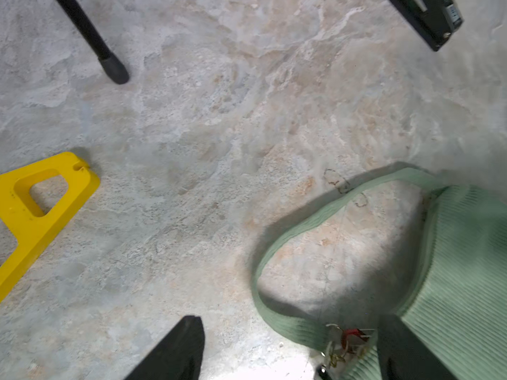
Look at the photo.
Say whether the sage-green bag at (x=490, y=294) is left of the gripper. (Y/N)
N
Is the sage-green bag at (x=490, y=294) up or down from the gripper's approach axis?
The gripper should go down.
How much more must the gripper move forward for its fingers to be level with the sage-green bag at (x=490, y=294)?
Still 0.092 metres.
